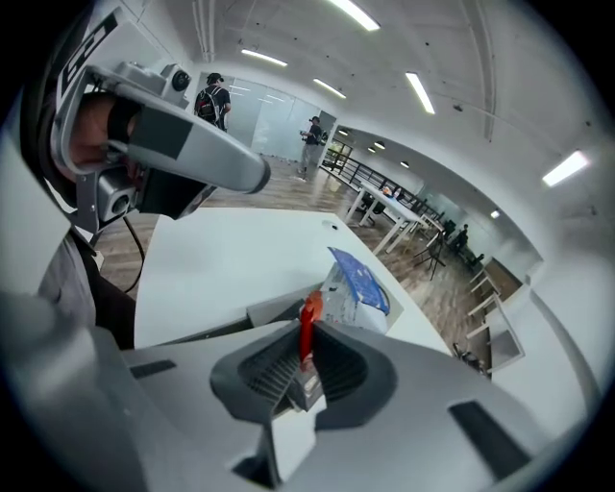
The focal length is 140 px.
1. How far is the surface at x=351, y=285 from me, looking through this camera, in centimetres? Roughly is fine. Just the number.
16
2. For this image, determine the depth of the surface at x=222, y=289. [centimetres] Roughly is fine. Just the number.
21
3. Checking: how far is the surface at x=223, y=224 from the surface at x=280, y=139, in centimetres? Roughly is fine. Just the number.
561
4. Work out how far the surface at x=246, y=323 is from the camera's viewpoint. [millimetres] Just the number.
148
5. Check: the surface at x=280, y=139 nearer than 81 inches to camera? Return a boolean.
false
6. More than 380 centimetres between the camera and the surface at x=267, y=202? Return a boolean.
false
